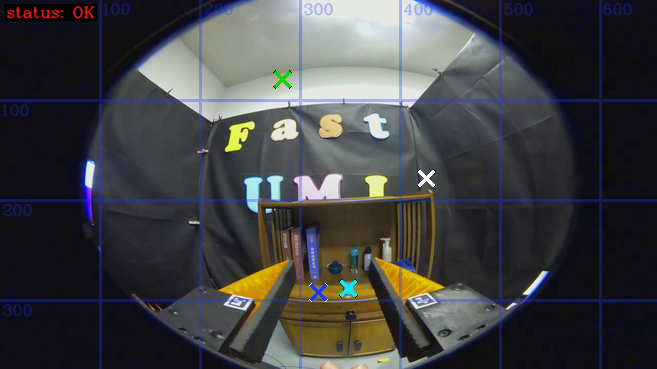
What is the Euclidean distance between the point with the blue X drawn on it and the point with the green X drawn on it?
roughly 94.7 inches
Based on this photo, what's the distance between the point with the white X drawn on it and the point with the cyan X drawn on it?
roughly 42.5 inches
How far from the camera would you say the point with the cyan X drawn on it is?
roughly 19.6 inches
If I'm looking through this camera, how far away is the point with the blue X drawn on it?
roughly 19.9 inches
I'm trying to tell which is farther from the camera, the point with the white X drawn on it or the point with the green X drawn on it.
the point with the green X drawn on it
